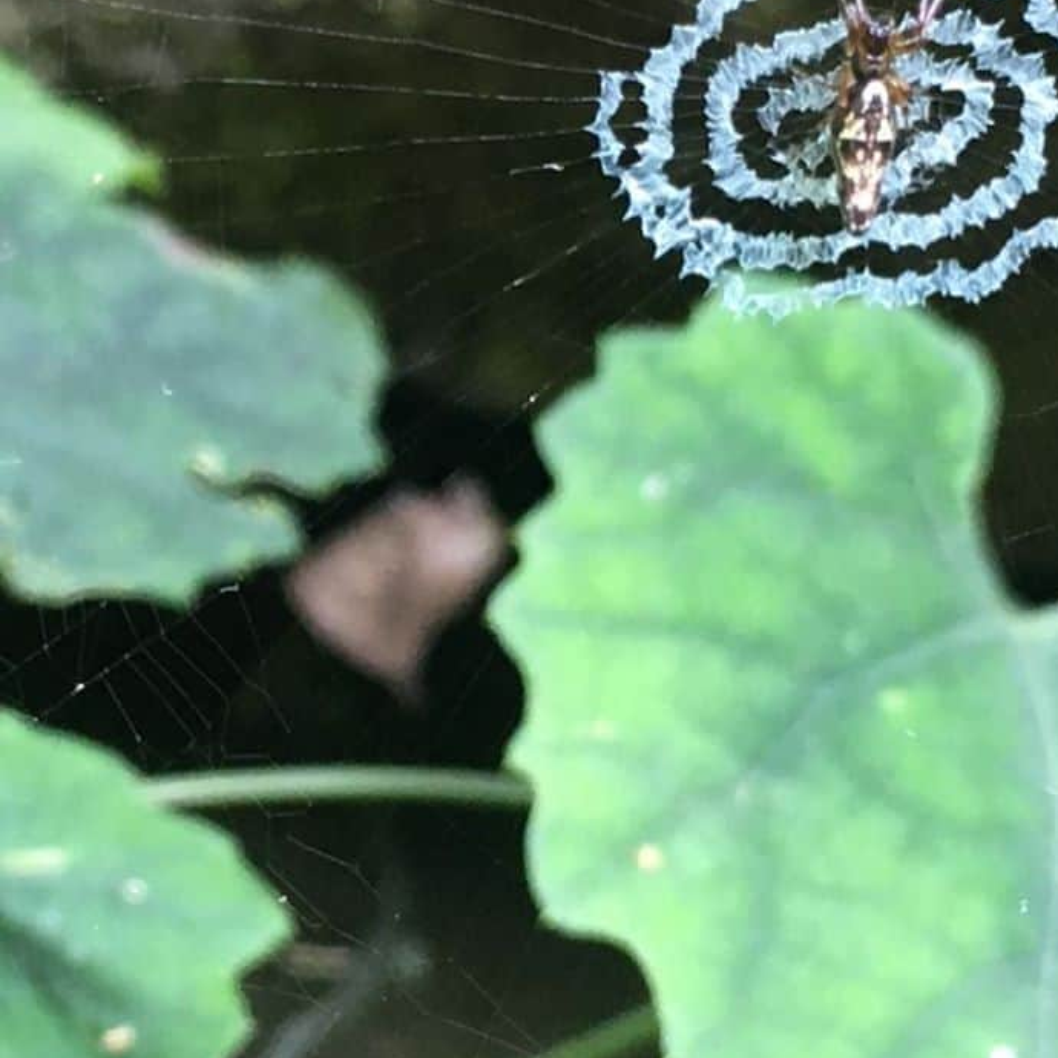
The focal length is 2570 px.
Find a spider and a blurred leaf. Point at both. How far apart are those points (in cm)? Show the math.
Spider: pixel (873, 92), depth ≈ 11.7 cm
Blurred leaf: pixel (399, 578), depth ≈ 12.5 cm
Gap in the image plane ≈ 3.2 cm
Depth gap = 12.5 - 11.7 = 0.8 cm
Distance = √(gap in the image plane² + depth gap²) = √(3.2² + 0.8²) = 3.3 cm
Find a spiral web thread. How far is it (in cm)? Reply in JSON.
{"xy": [811, 151], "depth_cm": 12.2}
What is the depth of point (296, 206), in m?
0.118
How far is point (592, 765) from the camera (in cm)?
8.4
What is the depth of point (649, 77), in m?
0.119
